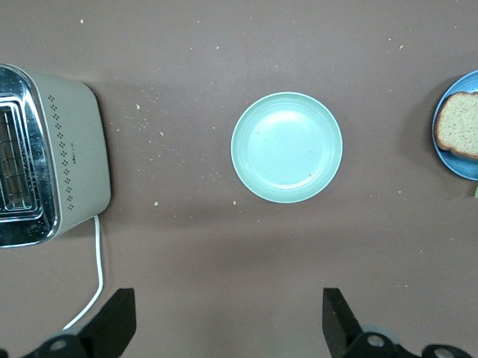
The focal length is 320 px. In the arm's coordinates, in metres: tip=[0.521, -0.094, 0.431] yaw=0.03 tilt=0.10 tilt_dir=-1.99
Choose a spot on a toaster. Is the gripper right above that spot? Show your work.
Toaster: at (43, 167)
Going straight down, the gripper lands at: (255, 166)
Offset right in the image ≈ -0.278 m
Offset up in the image ≈ 0.030 m
Image right, in the arm's axes = (cos(yaw), sin(yaw)) = (cos(0.03), sin(0.03)) = (1.000, 0.030)
Image up, in the arm's axes = (-sin(yaw), cos(yaw)) = (-0.030, 1.000)
Move = offset right · image right + offset up · image up = -0.278 · (1.000, 0.030) + 0.030 · (-0.030, 1.000) = (-0.279, 0.022) m
New position = tip + move = (0.521, -0.094) + (-0.279, 0.022) = (0.242, -0.072) m
Distance to move = √((-0.279)² + 0.022²) = 0.280 m
Lined up (within 0.02 m)? 0.280 ≥ 0.02, so no
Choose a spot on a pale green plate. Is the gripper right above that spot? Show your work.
Pale green plate: at (286, 147)
Going straight down, the gripper lands at: (255, 166)
Offset right in the image ≈ 0.058 m
Offset up in the image ≈ 0.034 m
Image right, in the arm's axes = (cos(yaw), sin(yaw)) = (cos(0.03), sin(0.03)) = (1.000, 0.030)
Image up, in the arm's axes = (-sin(yaw), cos(yaw)) = (-0.030, 1.000)
Move = offset right · image right + offset up · image up = 0.058 · (1.000, 0.030) + 0.034 · (-0.030, 1.000) = (0.057, 0.036) m
New position = tip + move = (0.521, -0.094) + (0.057, 0.036) = (0.578, -0.058) m
Distance to move = √(0.057² + 0.036²) = 0.067 m
Lined up (within 0.02 m)? 0.067 ≥ 0.02, so no
